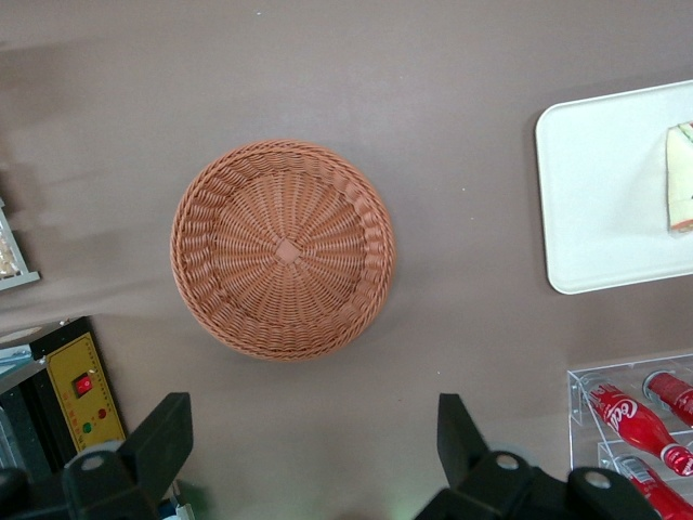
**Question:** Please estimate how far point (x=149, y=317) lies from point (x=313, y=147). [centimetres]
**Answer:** roughly 35 cm

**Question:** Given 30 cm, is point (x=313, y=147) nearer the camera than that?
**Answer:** No

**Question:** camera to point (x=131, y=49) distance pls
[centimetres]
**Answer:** About 55 cm.

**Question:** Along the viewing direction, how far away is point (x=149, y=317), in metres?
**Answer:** It's roughly 0.62 m from the lens.

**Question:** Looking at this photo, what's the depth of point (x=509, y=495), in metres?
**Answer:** It's roughly 0.09 m from the lens.

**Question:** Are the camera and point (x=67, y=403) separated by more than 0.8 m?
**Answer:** No

